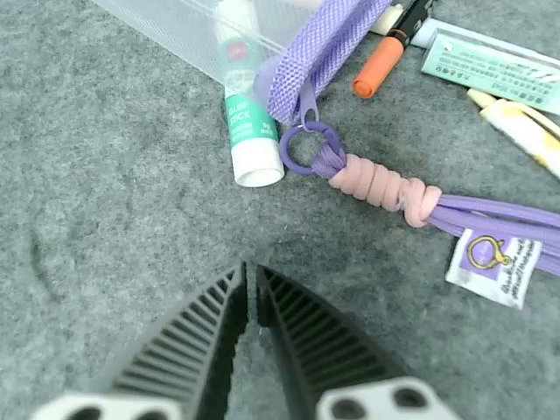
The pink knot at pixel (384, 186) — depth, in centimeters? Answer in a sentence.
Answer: The camera sees the pink knot at pixel (384, 186) at a depth of 15.2 centimeters.
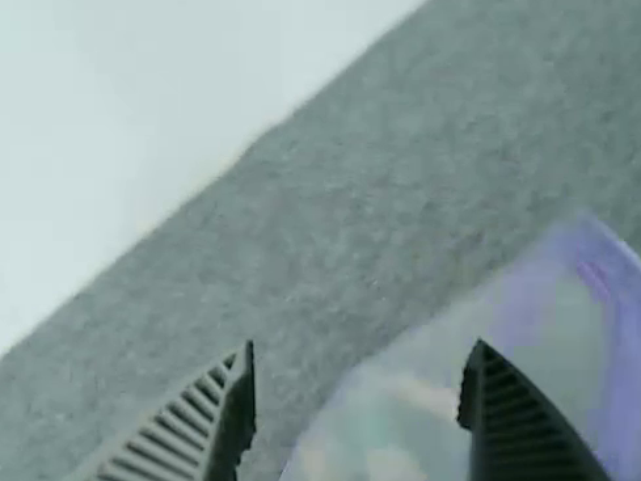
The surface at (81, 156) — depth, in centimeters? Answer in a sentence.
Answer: The camera sees the surface at (81, 156) at a depth of 45.7 centimeters.
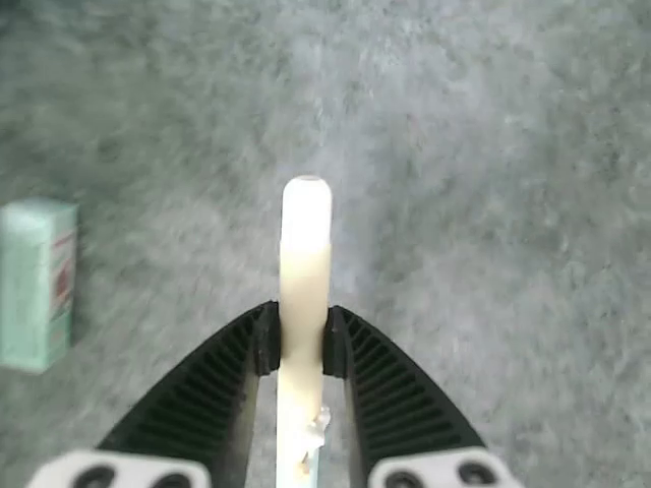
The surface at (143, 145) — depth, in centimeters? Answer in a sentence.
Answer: The camera sees the surface at (143, 145) at a depth of 15.4 centimeters.
